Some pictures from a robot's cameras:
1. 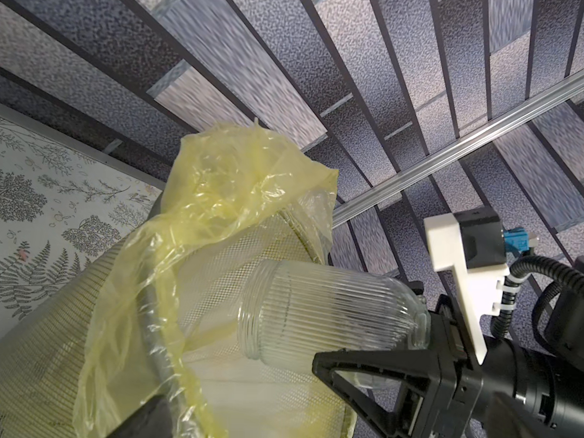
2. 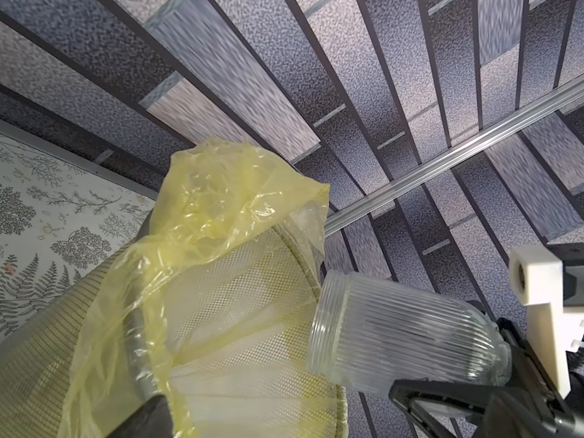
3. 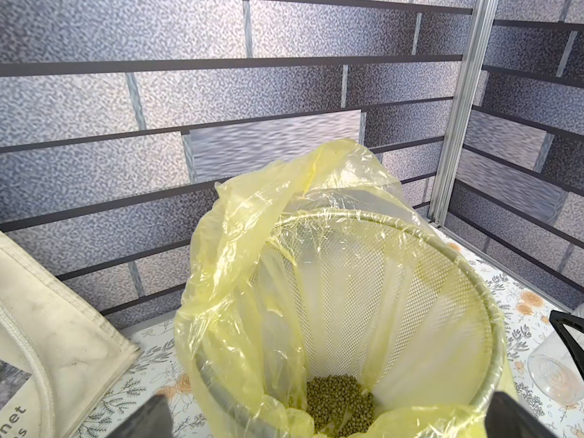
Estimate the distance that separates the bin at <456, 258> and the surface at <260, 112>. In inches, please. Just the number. 15.7
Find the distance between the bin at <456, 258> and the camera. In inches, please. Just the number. 11.0
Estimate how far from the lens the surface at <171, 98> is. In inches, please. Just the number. 19.1
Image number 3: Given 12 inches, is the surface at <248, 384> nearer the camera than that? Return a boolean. True
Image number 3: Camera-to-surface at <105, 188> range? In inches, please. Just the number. 19.5
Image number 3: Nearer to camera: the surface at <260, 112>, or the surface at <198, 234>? surface at <198, 234>
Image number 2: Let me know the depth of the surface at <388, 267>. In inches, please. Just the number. 32.5
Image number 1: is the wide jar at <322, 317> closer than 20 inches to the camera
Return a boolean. True
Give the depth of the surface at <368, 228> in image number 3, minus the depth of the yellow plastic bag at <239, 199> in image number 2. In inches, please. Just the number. 6.1
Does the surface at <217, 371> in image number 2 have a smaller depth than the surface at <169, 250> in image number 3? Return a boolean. True
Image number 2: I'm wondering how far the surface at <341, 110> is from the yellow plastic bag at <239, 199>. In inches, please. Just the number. 19.3
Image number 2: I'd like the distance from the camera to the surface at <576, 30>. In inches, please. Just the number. 23.5
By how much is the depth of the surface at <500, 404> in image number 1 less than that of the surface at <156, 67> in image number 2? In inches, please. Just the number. 15.2
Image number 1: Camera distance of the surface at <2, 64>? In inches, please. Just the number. 16.8
